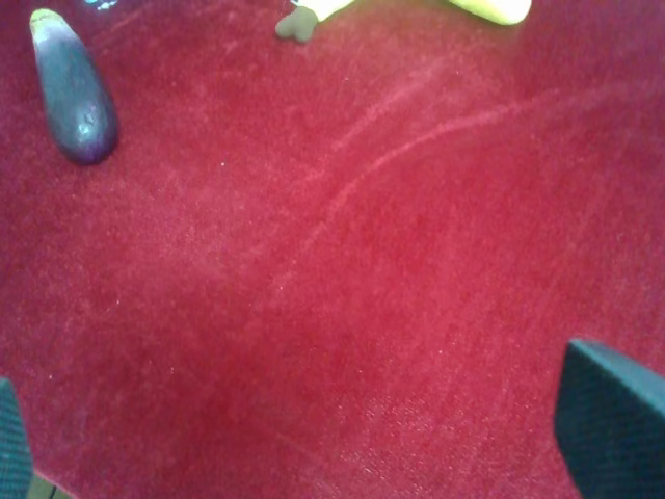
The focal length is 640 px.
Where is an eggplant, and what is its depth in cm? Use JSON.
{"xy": [71, 98], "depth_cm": 40.9}
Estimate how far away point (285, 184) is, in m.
0.426
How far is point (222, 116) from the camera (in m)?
0.456
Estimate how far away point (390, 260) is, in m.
0.396
